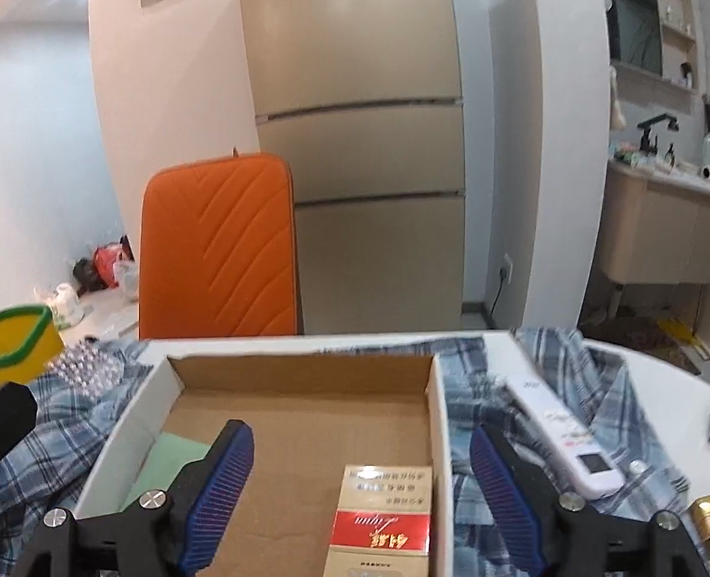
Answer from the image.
Please estimate how far the blue plaid cloth at (486, 403) lies from the flat pale green sheet at (160, 460). I need it in cm. Reply in plain English.

The distance from the blue plaid cloth at (486, 403) to the flat pale green sheet at (160, 460) is 26.1 cm.

Please estimate how far the shallow cardboard box at (441, 439) lies from the surface at (161, 543). I need it in cm. Reply in plain English.

The distance from the shallow cardboard box at (441, 439) to the surface at (161, 543) is 18.4 cm.

Please estimate how far the white remote at (570, 439) lies from the surface at (480, 71). I need it in cm. Reply in plain English.

The distance from the white remote at (570, 439) to the surface at (480, 71) is 142.4 cm.

Please estimate how far the surface at (476, 449) lies from the surface at (590, 214). I need it in cm. Reply in plain English.

The distance from the surface at (476, 449) to the surface at (590, 214) is 117.2 cm.

Please estimate how far the surface at (110, 94) lies from the surface at (251, 202). I need it in cm. Reply in plain English.

The distance from the surface at (110, 94) to the surface at (251, 202) is 141.9 cm.

Checking: how far is the shallow cardboard box at (441, 439) from my camera right now (cm)? Reply in plain English.

Measured from the camera, the shallow cardboard box at (441, 439) is 20.6 cm away.

Need depth of the white remote at (570, 439) from the camera. I need it in cm. Reply in plain English.

From the viewpoint of this photo, the white remote at (570, 439) is 20.5 cm away.

Tell me whether the blue plaid cloth at (486, 403) is closer to the camera than the surface at (590, 214).

Yes.

